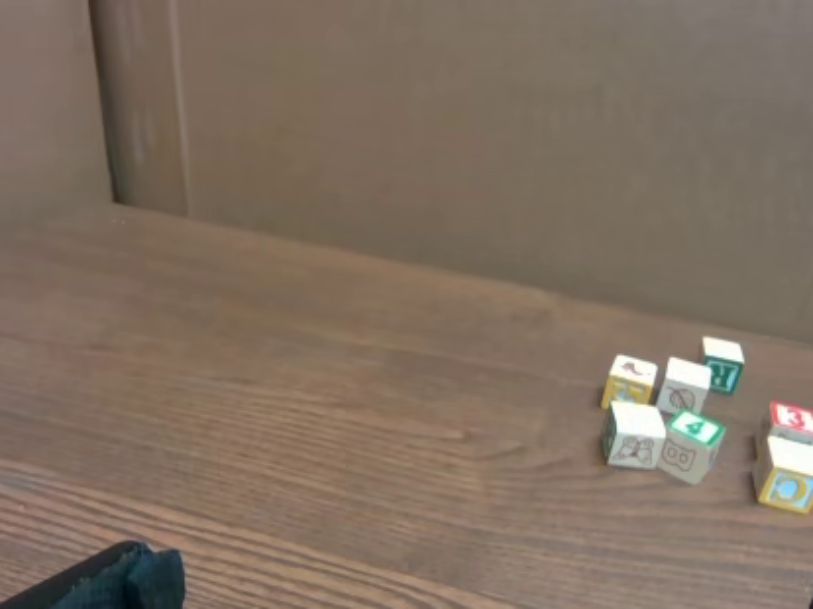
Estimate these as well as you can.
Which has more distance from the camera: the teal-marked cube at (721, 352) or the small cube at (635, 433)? teal-marked cube
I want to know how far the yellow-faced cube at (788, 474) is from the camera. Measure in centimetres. 37.2
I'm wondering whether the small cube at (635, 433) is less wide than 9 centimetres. yes
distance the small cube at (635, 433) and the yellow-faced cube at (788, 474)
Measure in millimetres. 91
